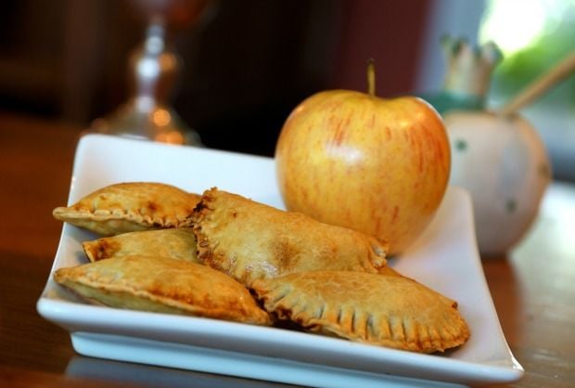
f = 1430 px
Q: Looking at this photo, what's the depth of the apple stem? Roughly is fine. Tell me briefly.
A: Depth: 72 cm.
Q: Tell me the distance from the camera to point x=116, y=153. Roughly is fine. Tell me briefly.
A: 74 cm or so.
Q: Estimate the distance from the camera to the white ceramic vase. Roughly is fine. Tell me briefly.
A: I'd estimate 83 cm.
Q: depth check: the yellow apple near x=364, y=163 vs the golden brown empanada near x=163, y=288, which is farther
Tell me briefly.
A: The yellow apple lies farther out.
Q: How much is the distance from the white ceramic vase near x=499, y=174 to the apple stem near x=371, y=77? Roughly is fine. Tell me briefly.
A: About 14 cm.
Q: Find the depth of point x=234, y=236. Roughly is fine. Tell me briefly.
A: About 60 cm from the camera.
